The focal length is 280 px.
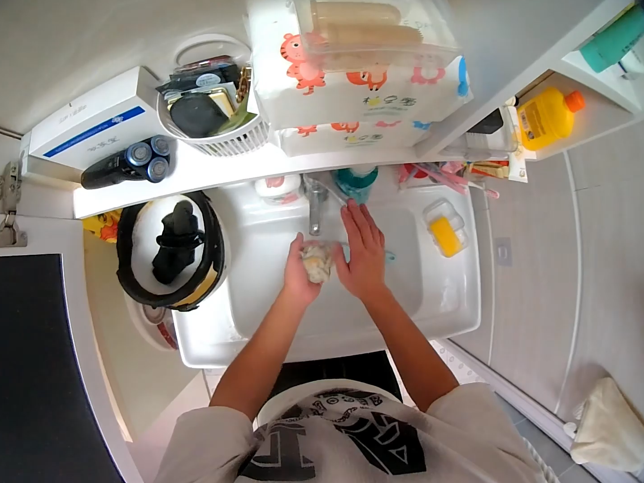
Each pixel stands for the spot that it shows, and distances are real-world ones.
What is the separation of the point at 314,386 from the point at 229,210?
449 millimetres

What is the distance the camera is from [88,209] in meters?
0.318

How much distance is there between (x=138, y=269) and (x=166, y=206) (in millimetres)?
148

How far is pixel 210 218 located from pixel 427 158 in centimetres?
39.2

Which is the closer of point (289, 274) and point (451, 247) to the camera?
point (289, 274)

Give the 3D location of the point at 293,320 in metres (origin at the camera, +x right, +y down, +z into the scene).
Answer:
(-0.049, 0.144, 0.489)

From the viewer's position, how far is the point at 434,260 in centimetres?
67.0

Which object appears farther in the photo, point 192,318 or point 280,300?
point 192,318

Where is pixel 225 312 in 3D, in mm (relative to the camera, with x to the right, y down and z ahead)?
(-239, 180, 650)

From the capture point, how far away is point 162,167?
274 millimetres

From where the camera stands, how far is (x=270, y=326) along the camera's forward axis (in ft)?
1.544

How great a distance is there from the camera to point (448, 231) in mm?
654

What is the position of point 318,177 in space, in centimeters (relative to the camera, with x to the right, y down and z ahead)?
(-0.6, -11.5, 48.7)

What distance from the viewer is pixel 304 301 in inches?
20.27

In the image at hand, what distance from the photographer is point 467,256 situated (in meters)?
0.651

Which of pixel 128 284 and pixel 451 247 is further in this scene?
pixel 451 247

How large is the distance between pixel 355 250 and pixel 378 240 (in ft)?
0.162

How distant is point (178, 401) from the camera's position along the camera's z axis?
923 mm

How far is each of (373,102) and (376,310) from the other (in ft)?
1.191

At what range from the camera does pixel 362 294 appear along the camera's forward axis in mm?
469

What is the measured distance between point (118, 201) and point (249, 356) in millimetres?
331
